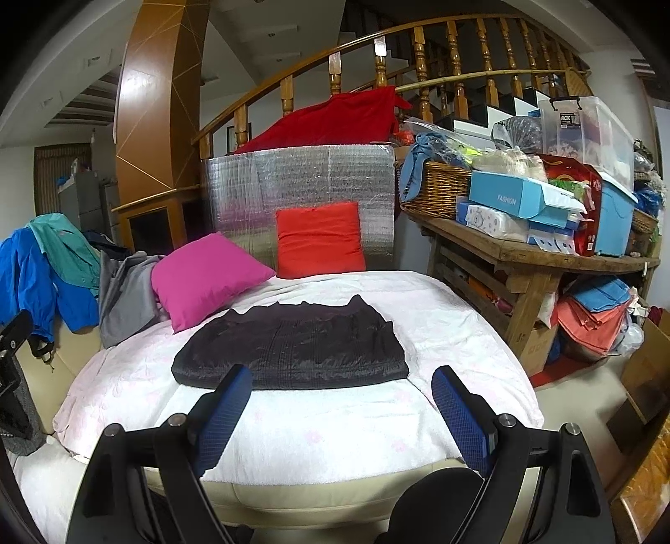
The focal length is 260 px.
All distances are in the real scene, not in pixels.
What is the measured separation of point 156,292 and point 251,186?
722 mm

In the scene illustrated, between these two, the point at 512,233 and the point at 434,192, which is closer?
the point at 512,233

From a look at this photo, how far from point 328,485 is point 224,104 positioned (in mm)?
5326

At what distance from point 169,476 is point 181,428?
0.072 ft

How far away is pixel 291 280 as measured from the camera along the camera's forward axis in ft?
3.335

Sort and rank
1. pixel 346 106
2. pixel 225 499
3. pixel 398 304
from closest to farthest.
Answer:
pixel 225 499 → pixel 398 304 → pixel 346 106

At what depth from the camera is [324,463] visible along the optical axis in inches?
14.16

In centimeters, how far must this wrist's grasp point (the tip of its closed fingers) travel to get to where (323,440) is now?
34.4

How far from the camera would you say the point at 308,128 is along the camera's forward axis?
107.6cm

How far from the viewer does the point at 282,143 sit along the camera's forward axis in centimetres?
109.6

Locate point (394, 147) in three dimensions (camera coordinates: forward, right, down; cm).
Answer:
(98.9, 24.1, -65.1)

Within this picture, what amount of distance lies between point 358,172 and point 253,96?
0.724 metres

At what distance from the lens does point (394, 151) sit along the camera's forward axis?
3.331 feet

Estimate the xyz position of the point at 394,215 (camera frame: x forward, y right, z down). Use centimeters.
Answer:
(131.9, 29.5, -42.4)

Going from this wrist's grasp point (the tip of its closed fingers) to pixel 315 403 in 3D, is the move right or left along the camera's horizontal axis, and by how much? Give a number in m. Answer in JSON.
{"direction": "left", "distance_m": 0.047}

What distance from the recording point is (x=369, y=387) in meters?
0.493

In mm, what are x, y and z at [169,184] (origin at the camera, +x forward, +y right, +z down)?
(929, -792, -514)

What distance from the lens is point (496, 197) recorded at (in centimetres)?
62.6

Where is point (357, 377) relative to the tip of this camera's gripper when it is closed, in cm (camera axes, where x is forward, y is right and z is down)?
(36.0, 3.4, 12.7)

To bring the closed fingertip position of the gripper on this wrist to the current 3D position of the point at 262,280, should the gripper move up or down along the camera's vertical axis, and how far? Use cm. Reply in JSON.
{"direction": "up", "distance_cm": 8.3}

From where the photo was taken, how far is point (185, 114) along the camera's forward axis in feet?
3.014

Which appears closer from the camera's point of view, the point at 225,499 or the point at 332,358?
the point at 225,499

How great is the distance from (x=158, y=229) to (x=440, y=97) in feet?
10.159

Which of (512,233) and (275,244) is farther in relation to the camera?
(275,244)

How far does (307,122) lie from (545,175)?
1.070 metres

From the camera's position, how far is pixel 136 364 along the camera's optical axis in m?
0.549

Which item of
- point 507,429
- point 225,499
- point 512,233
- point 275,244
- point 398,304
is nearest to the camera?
point 507,429
